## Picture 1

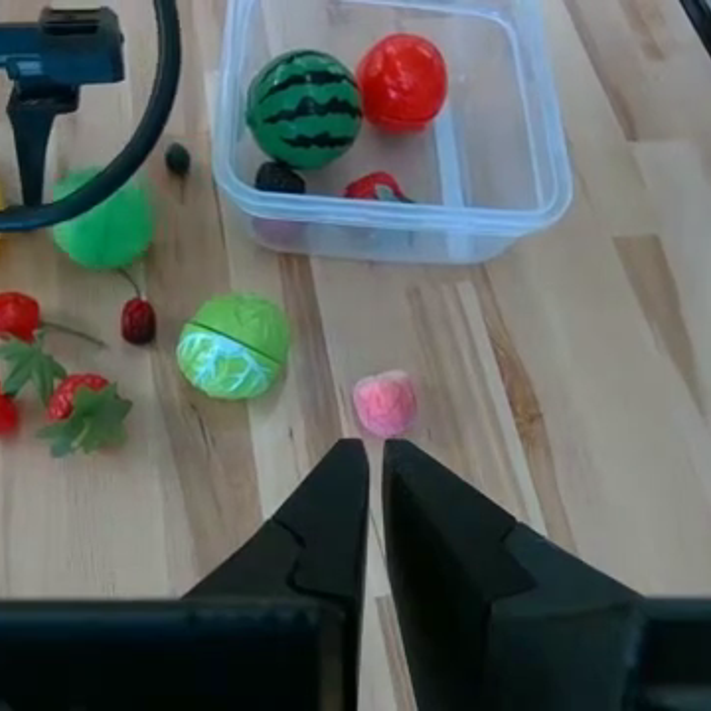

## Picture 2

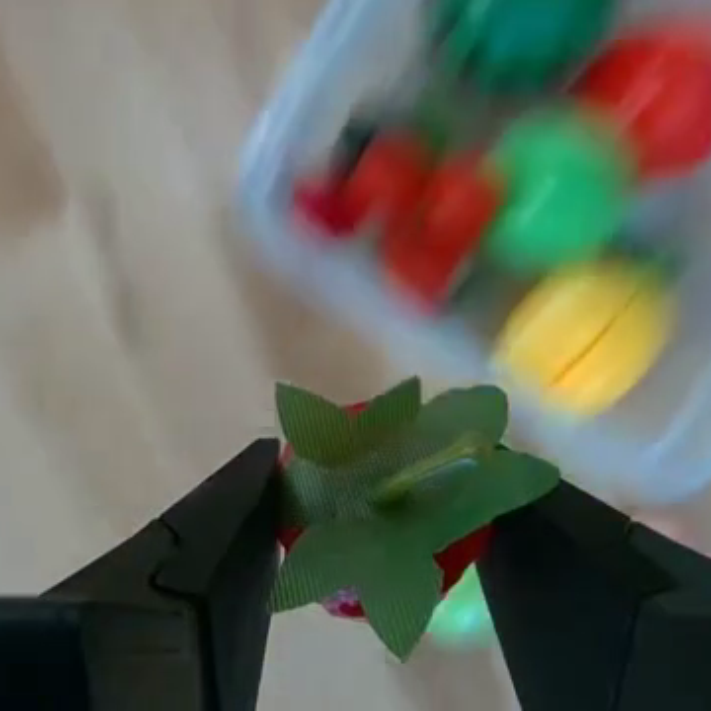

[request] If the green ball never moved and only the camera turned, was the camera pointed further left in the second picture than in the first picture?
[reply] yes
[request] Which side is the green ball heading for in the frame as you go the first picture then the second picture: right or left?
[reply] right
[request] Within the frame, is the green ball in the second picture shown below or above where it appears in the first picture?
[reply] above
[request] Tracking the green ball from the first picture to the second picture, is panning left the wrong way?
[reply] yes
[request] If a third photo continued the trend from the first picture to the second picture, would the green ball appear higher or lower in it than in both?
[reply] higher
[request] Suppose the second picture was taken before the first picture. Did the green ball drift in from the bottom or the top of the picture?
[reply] the top
